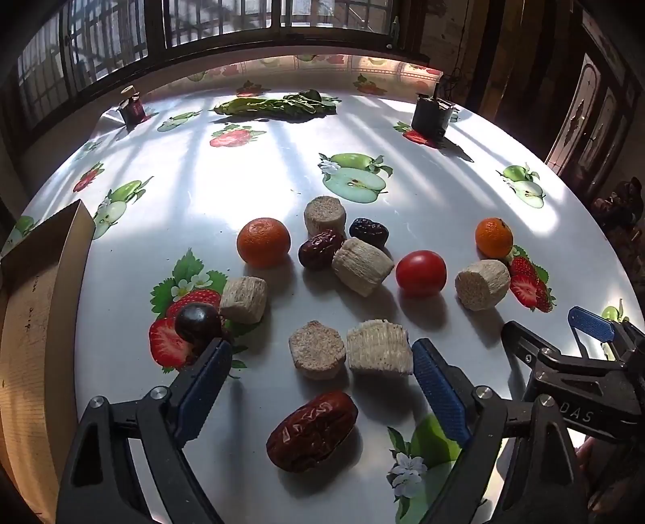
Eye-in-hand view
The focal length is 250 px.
- range to the dark grape near column 198, row 323: 11 cm
- farther from lens, the dark container near column 431, row 117 or the fruit-print tablecloth near column 258, row 169: the dark container
- deeper of point column 186, row 333 and the red tomato near column 420, row 273: the red tomato near column 420, row 273
- the dark date near column 368, row 233 distance to camera: 16 cm
- est. distance the red tomato near column 420, row 273 to the dark container near column 431, row 117: 28 cm
